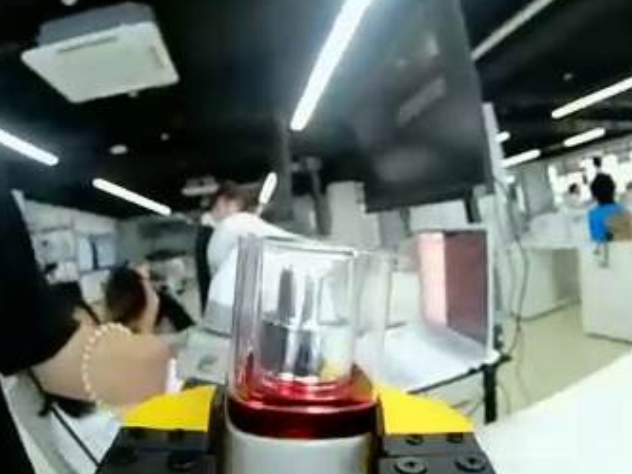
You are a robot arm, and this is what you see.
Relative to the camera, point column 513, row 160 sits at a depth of 541.3 cm.
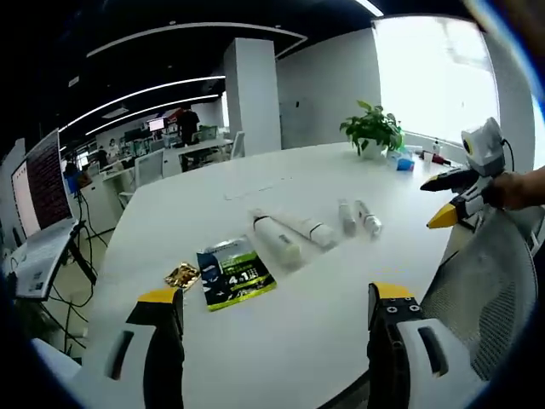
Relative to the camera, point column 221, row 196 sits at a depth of 61.1 cm.
